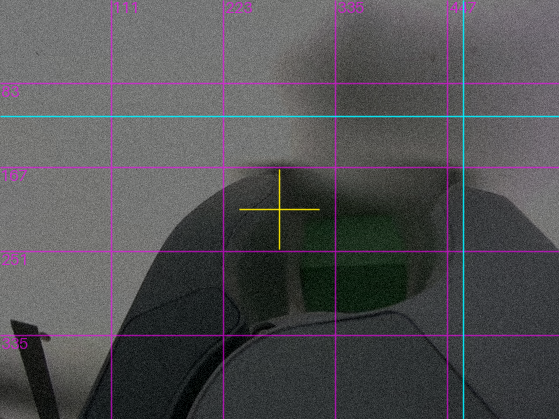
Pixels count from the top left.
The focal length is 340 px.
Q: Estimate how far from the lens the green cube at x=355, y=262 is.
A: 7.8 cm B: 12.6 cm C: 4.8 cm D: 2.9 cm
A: B
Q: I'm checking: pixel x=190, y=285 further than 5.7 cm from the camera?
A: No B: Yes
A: B
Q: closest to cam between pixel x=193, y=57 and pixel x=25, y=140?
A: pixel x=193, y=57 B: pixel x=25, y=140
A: A
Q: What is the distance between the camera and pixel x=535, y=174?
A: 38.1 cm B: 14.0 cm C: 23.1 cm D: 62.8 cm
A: B
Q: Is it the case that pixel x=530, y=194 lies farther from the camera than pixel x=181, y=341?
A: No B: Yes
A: B
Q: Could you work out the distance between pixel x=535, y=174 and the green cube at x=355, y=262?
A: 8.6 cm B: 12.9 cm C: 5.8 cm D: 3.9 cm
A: A
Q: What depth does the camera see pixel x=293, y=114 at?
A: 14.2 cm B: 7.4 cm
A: A
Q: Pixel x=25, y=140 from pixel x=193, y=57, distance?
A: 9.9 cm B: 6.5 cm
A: A
